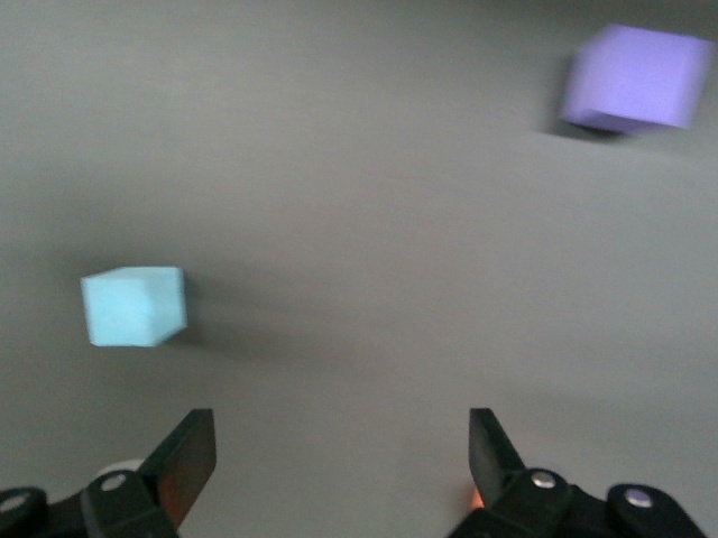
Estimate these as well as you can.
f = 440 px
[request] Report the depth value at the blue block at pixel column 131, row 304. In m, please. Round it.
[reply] 0.36
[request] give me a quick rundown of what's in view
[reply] A light blue block sits on the left and a purple block is at the upper right, both on a plain grey surface. Two black gripper fingers show at the bottom, with a bit of something white behind the left one and something orange behind the right one.
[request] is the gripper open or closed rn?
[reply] It's open, with a wide gap between the fingers.
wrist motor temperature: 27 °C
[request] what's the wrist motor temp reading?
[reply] The wrist motor is at 27 °C.
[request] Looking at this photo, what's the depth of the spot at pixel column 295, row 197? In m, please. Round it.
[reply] 0.41
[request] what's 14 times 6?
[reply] 14 times 6 is 84.
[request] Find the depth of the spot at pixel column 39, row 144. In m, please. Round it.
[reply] 0.42
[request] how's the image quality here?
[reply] Dim and a bit blurry
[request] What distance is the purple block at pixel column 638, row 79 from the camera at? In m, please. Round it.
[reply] 0.32
